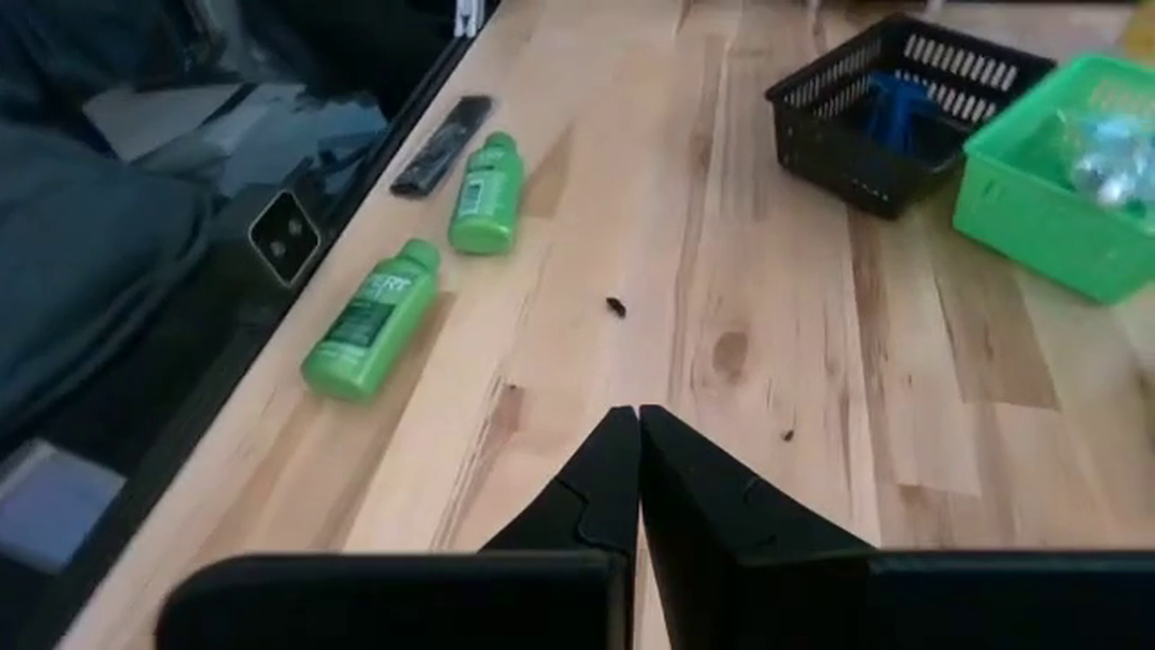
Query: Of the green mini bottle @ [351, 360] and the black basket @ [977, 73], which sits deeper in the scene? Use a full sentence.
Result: Between the green mini bottle @ [351, 360] and the black basket @ [977, 73], the object deeper in the scene is the black basket.
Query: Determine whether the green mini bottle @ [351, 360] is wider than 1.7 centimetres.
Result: yes
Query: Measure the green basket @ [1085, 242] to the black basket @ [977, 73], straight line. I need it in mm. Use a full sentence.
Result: From the green basket @ [1085, 242] to the black basket @ [977, 73] it is 171 millimetres.
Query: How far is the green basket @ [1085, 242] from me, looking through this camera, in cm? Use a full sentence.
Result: In this image, the depth of the green basket @ [1085, 242] is roughly 28.8 centimetres.
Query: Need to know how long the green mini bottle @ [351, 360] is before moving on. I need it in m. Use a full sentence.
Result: In the real world, the longest dimension of the green mini bottle @ [351, 360] is about 0.100 metres.
